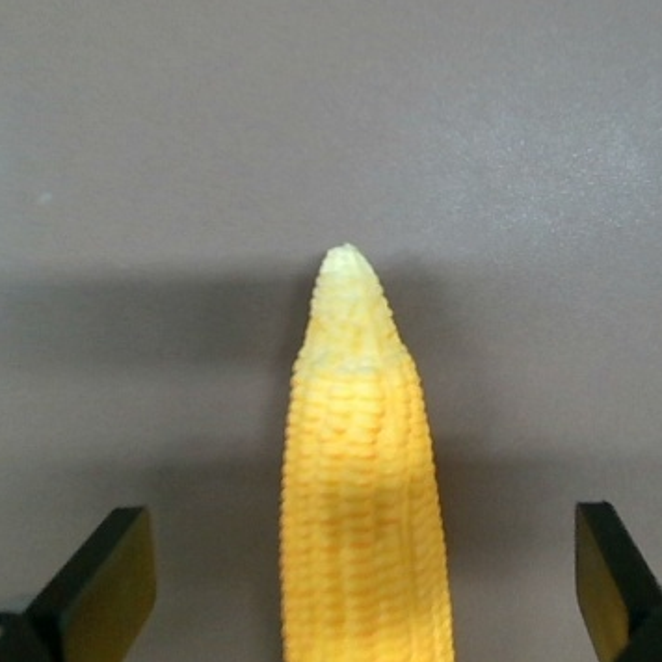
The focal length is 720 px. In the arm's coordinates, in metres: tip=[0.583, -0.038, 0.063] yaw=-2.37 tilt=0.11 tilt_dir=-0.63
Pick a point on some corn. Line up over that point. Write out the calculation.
Corn: at (365, 592)
Where the gripper would land: (372, 485)
Offset right in the picture ≈ -0.002 m
Offset up in the picture ≈ -0.028 m
Picture right, in the arm's axes = (cos(yaw), sin(yaw)) = (cos(-2.37), sin(-2.37)) = (-0.717, -0.697)
Picture up, in the arm's axes = (-sin(yaw), cos(yaw)) = (0.697, -0.717)
Move = offset right * picture right + offset up * picture up = -0.002 * (-0.717, -0.697) + (-0.028) * (0.697, -0.717) = (-0.018, 0.021) m
Target = tip + move = (0.583, -0.038) + (-0.018, 0.021) = (0.565, -0.017) m
Length of the move = sqrt((-0.018)^2 + 0.021^2) = 0.028 m
Lined up to begin with (within 0.02 m)? 0.028 >= 0.02, so no
